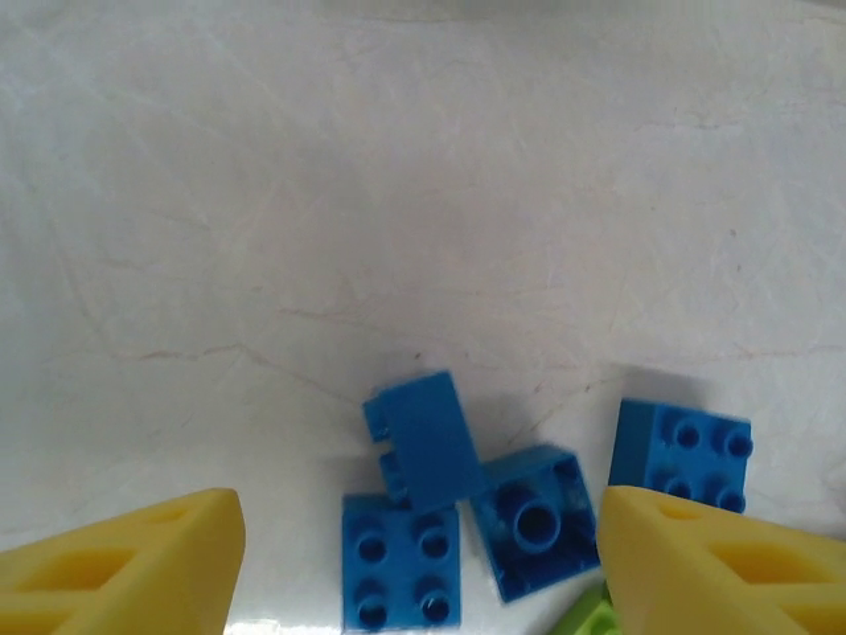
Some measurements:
If the blue lego near column 401, row 552 should be pushed away from the blue brick near column 536, row 521, do the fingers go on its left or right side in the camera image?
Answer:
right
Keeping the blue lego near column 401, row 552 visible while masking the blue brick near column 536, row 521, from which side of the image should a card slide in: left or right?
Answer:
right
